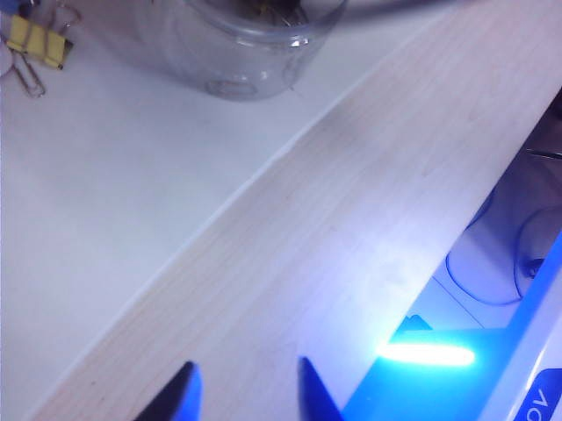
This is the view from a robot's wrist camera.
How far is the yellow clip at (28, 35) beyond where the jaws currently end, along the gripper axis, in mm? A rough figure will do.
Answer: 149mm
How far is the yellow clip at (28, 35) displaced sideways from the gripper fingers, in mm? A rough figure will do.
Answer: left by 121mm
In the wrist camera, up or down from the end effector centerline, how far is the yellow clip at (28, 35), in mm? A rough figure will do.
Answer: up by 60mm
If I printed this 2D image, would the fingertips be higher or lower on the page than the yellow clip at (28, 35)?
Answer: lower
